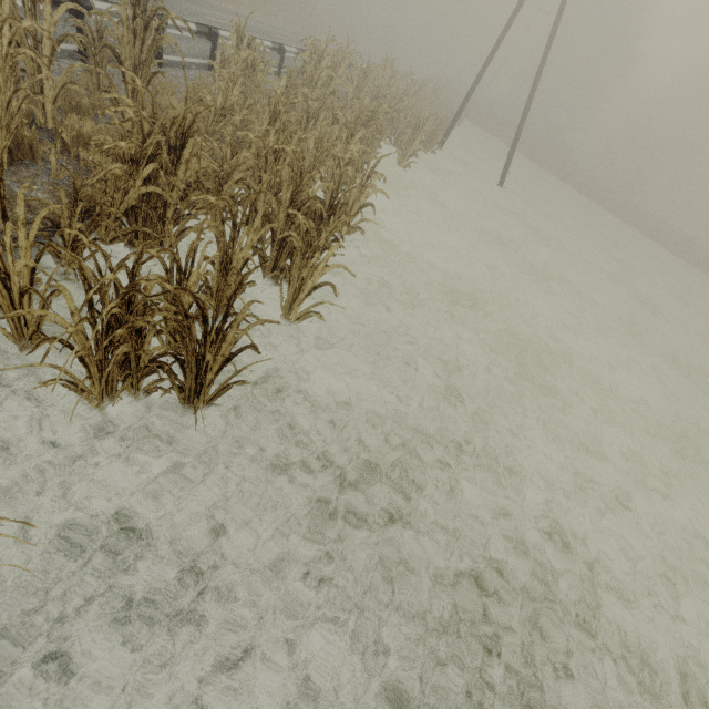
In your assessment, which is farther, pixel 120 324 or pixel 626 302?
pixel 626 302

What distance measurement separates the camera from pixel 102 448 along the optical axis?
297 cm

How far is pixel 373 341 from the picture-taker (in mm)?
5582

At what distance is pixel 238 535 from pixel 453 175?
61.3ft

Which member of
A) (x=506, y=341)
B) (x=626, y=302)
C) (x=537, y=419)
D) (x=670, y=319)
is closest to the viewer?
(x=537, y=419)

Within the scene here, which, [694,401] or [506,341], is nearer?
[506,341]

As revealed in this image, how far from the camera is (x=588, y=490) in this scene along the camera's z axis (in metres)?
5.42

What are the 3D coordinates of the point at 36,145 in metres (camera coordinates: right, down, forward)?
(-3.69, -2.42, 4.11)

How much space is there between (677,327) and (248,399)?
751 inches

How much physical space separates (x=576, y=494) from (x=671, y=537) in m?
1.86

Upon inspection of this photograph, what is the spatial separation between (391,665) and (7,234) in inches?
165

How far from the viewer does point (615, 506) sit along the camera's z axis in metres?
5.43

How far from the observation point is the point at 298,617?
9.09 ft

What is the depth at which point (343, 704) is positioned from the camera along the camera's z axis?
2.54 metres

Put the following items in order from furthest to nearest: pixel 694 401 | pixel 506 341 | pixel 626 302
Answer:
1. pixel 626 302
2. pixel 694 401
3. pixel 506 341

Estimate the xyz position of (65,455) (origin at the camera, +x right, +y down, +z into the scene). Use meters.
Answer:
(-2.30, 0.81, 2.82)

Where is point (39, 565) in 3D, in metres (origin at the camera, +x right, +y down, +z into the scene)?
(-2.09, 1.40, 2.35)

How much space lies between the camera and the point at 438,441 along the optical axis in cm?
472

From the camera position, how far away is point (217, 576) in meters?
2.72

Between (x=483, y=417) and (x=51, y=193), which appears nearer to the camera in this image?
(x=51, y=193)

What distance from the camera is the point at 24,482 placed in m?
2.61
